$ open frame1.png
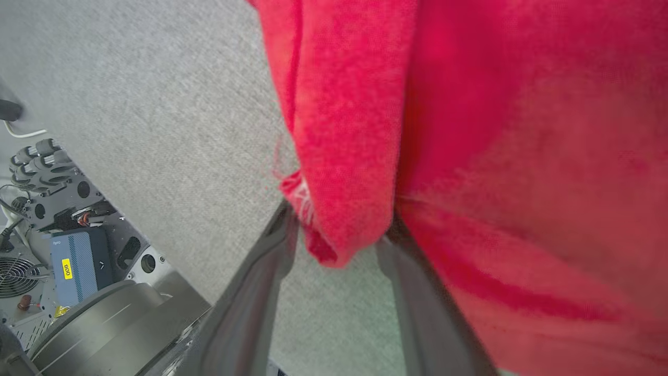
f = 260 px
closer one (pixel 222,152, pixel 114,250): pixel 222,152
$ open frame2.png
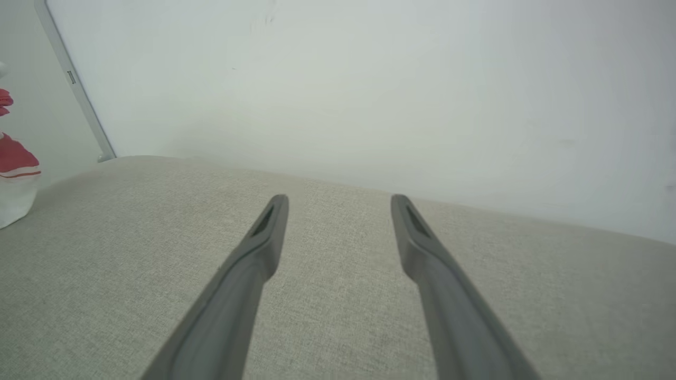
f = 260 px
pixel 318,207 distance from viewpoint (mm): 375
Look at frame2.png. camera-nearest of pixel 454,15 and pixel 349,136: pixel 454,15
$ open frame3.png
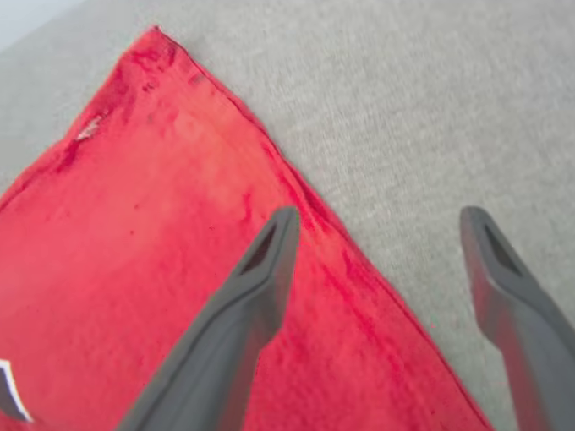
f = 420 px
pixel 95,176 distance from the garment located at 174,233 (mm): 85
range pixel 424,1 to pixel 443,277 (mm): 172
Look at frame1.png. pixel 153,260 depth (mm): 231
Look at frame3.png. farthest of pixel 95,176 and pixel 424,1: pixel 95,176
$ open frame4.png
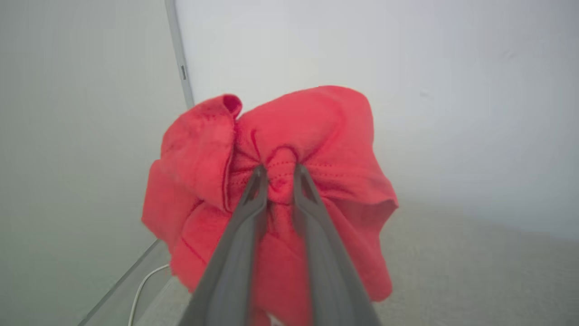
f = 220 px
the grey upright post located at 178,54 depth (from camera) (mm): 614
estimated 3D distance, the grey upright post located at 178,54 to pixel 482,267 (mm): 796
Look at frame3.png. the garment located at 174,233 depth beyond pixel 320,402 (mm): 70
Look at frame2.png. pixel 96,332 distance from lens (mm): 217
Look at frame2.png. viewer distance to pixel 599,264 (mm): 282
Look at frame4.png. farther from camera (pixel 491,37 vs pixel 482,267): pixel 491,37
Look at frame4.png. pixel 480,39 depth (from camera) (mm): 369
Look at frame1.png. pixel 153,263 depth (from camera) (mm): 231
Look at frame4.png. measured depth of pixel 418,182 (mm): 536
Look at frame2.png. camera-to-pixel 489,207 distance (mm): 533
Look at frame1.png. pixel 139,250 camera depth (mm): 233
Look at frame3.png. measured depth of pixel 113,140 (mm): 300
